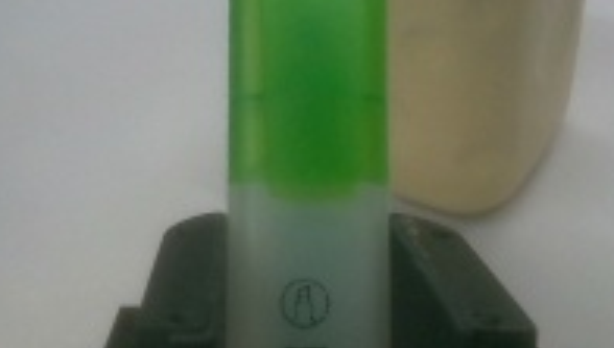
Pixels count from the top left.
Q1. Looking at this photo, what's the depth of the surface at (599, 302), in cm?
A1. 23.2 cm.

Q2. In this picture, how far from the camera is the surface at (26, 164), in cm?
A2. 33.8 cm.

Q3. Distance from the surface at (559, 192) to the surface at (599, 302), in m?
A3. 0.052 m.

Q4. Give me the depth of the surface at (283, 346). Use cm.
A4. 8.1 cm.

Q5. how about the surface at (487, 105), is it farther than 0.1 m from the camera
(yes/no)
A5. Yes.

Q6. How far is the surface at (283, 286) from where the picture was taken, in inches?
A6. 3.3 in.

